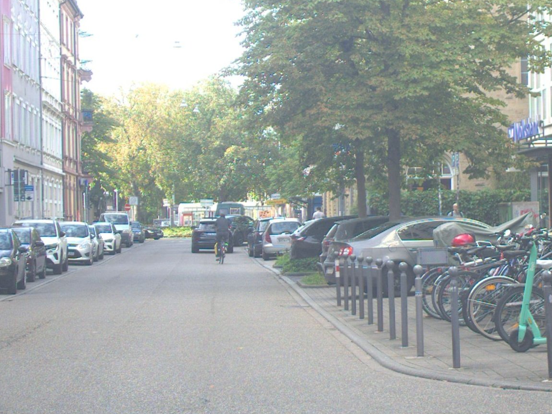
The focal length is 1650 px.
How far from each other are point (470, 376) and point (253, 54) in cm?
2101

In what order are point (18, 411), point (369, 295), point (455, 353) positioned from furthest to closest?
point (369, 295) → point (455, 353) → point (18, 411)

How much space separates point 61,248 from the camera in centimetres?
4816

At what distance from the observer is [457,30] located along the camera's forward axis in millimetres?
36209

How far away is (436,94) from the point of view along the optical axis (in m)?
35.3

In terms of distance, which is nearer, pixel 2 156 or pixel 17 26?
pixel 2 156

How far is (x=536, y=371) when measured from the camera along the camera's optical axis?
594 inches

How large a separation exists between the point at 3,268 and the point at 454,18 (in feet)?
36.5

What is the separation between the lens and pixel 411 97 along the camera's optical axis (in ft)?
116

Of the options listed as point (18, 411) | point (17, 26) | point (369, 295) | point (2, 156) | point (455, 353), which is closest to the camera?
point (18, 411)

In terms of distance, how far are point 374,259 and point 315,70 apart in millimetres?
5414

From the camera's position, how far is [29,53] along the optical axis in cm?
7921

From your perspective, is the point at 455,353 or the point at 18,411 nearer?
the point at 18,411

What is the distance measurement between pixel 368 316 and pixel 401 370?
342 inches

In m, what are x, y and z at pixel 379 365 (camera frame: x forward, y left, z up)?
(16.58, -1.04, -1.59)

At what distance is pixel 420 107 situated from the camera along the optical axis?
1364 inches

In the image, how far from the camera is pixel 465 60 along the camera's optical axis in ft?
115

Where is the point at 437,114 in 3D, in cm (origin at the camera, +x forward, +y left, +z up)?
(3440, -337, 191)

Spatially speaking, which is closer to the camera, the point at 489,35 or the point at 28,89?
the point at 489,35

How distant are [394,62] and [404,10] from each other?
2.28m

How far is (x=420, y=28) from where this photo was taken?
34733mm

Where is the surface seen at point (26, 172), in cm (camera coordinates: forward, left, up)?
(7347, 1111, 151)

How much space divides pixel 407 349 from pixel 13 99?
182ft
